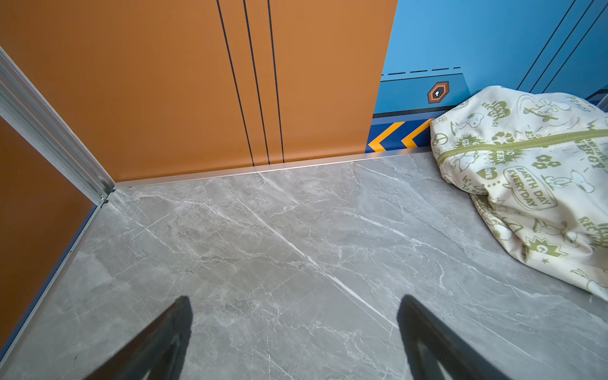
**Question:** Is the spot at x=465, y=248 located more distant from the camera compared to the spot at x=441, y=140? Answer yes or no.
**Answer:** No

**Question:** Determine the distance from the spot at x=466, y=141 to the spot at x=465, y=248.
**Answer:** It's about 7.7 in.

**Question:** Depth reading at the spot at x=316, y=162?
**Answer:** It's about 19.2 in away.

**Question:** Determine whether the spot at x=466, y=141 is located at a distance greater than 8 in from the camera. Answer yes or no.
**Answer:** Yes

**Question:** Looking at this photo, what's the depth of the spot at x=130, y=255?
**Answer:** It's roughly 13.7 in from the lens.

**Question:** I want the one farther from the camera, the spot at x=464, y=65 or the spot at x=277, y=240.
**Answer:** That's the spot at x=464, y=65.

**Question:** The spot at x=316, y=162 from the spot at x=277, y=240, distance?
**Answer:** They're about 8.0 in apart.

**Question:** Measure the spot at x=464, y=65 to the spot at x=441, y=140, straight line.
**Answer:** Just about 5.4 in.

